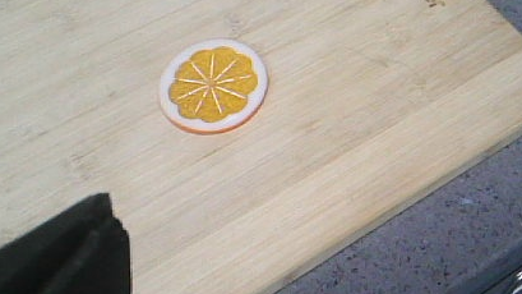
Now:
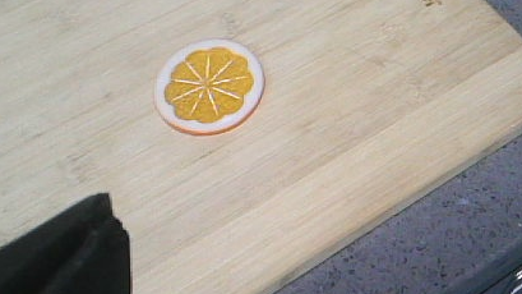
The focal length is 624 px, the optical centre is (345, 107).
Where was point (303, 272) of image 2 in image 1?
[306, 271]
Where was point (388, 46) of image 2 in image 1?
[391, 47]
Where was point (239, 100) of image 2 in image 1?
[243, 99]
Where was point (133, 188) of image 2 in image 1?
[137, 187]
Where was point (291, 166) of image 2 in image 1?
[295, 165]
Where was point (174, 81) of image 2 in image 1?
[178, 80]
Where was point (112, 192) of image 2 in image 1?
[115, 191]
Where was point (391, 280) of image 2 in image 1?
[394, 279]
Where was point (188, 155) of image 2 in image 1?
[192, 154]
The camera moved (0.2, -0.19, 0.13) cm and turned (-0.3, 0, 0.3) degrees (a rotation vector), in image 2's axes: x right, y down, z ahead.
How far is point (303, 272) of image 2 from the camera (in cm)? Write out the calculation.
Same point in image 1: (306, 271)
Lens distortion: small
Corrected for the turn = (306, 271) rotated by (0.3, 0, -0.3) degrees = (307, 268)
Parallax in x = 307 - 303 = 4 px, too small to triangulate
Depth ≈ 29.4 cm
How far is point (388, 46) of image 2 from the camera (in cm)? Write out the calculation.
Same point in image 1: (391, 47)
Lens distortion: small
Corrected for the turn = (391, 47) rotated by (0.3, 0, -0.3) degrees = (391, 43)
Parallax in x = 391 - 388 = 3 px, too small to triangulate
Depth ≈ 34.6 cm
